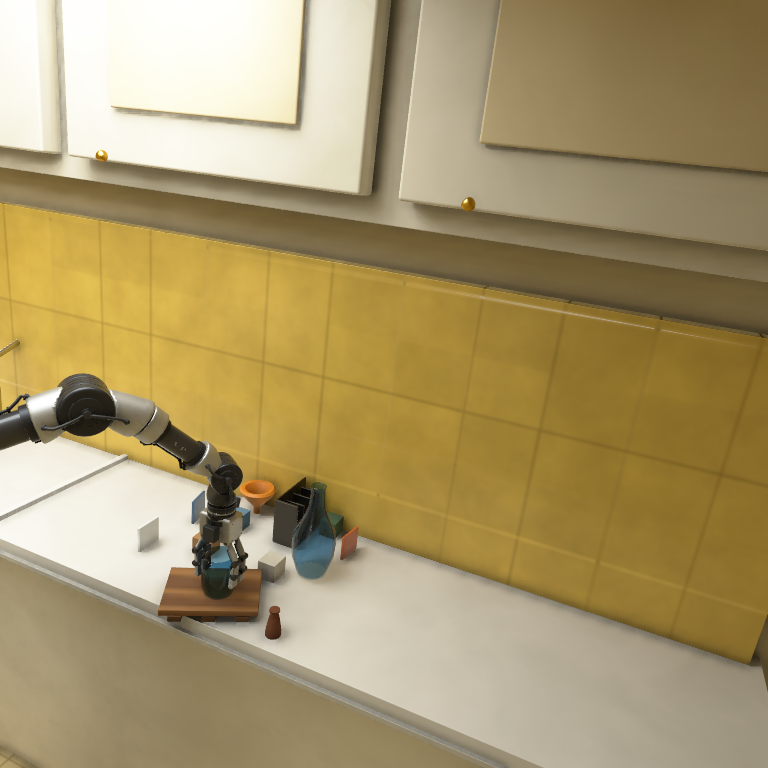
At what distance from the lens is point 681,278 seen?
4.555ft

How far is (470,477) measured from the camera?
1650 mm

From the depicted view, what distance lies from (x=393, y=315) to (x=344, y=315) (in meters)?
0.140

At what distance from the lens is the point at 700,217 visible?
1.153 metres

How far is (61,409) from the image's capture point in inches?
44.68

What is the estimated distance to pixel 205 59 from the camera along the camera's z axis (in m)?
1.437

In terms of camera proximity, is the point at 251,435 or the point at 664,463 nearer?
the point at 664,463

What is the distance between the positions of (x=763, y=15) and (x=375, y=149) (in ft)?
2.463

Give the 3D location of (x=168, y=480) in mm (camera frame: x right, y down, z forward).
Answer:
(-688, 308, 2014)

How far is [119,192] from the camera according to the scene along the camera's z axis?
1914 millimetres

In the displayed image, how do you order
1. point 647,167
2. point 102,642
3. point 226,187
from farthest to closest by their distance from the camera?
1. point 102,642
2. point 226,187
3. point 647,167

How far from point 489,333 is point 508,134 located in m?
0.474

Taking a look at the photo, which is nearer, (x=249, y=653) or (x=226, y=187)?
(x=249, y=653)

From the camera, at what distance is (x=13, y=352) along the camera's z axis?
7.220 ft

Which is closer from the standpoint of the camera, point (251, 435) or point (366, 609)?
point (366, 609)

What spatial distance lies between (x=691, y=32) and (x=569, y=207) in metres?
0.341

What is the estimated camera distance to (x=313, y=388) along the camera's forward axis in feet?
5.795

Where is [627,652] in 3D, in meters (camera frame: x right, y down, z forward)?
(0.576, 0.635, 1.492)

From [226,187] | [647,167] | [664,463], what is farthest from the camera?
[226,187]

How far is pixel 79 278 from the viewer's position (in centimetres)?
199.7

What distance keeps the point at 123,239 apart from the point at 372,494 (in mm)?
1062

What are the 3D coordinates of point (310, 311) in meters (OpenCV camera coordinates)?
(-0.199, -0.196, 1.708)

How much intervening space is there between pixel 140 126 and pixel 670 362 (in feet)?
4.536
